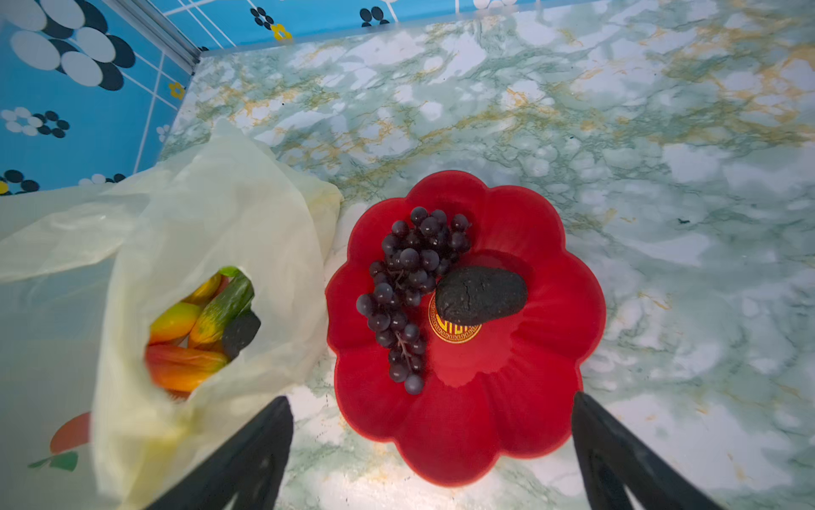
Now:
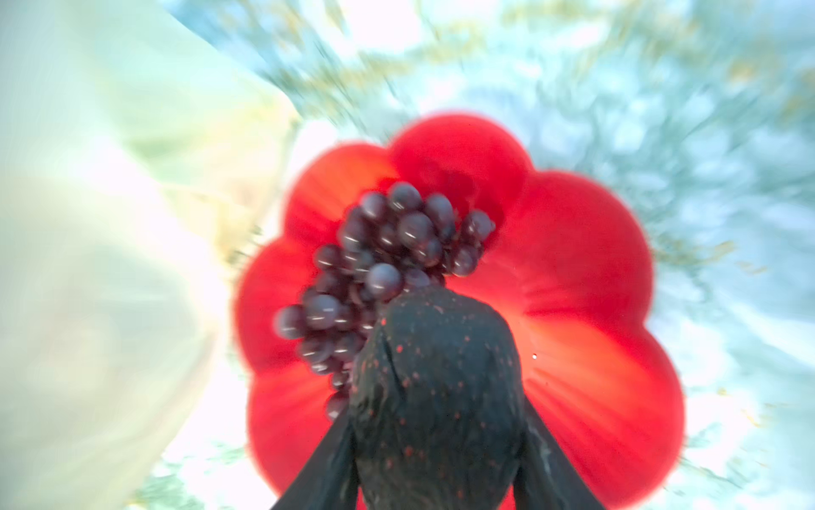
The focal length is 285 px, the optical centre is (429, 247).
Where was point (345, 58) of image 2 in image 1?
[369, 163]
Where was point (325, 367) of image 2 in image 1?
[385, 334]
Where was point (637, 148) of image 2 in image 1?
[547, 173]
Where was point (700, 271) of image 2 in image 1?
[602, 228]
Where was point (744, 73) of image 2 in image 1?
[589, 125]
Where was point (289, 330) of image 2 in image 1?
[364, 302]
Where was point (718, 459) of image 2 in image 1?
[654, 337]
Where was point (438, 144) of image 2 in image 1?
[434, 188]
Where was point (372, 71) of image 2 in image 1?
[386, 166]
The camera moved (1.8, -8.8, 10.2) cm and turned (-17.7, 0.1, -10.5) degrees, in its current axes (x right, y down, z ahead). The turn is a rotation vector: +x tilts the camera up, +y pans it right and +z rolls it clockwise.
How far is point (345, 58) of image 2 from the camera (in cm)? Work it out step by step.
Same point in image 1: (369, 163)
Lens distortion: small, but non-square pixels can throw off triangulation
Depth by eye ≈ 23.4 cm
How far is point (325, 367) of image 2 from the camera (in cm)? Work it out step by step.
Same point in image 1: (385, 334)
Lens distortion: small
Corrected for the turn = (385, 334) rotated by (17.7, -0.1, 10.5) degrees = (380, 235)
Parallax in y = 235 - 367 = -132 px
Pixels from centre = 235 - 247 = -12 px
Depth = (focal length × move down - pixels from centre × move ahead) / parallax = (285 × (-8.8) - (-12) × 10.2) / (-132) = (-2508 - (-122.4)) / (-132) = -2385.6 / (-132) = 18.1 cm
